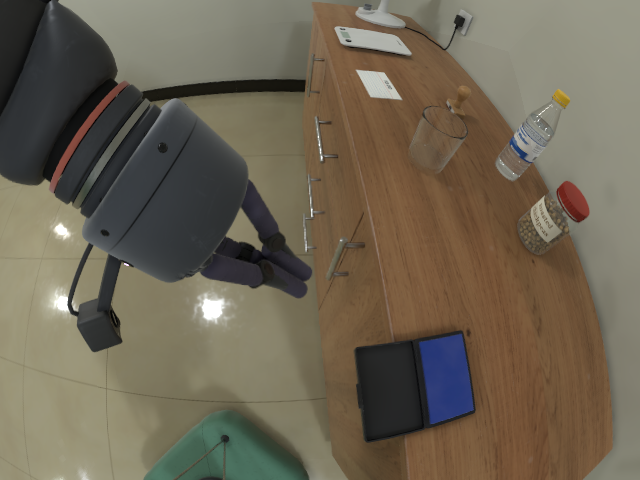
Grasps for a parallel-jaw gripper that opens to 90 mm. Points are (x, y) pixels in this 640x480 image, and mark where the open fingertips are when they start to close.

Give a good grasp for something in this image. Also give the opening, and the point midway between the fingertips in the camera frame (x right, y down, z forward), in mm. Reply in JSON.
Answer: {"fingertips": [[415, 121], [462, 148]], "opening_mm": 90, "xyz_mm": [194, -172, 403]}

